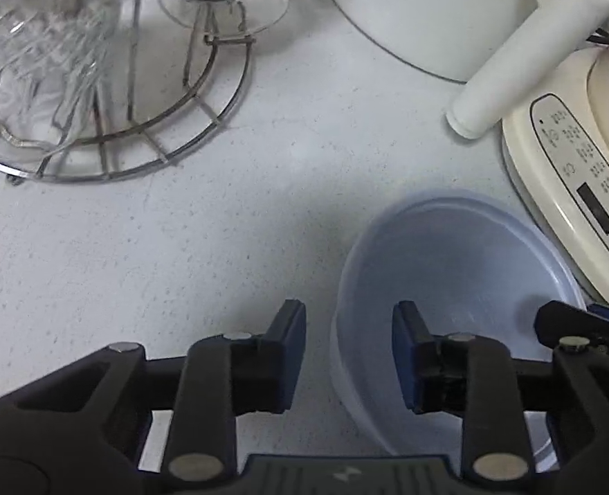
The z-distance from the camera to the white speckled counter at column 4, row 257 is 0.179 m.
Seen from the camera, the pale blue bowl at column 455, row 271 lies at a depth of 0.199 m.
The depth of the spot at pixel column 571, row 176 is 0.255 m.
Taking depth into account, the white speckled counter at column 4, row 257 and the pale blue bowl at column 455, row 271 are 0.177 m apart.
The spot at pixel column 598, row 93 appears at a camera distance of 0.284 m.
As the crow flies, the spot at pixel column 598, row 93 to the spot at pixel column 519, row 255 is 0.169 m.
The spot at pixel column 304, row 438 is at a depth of 0.194 m.
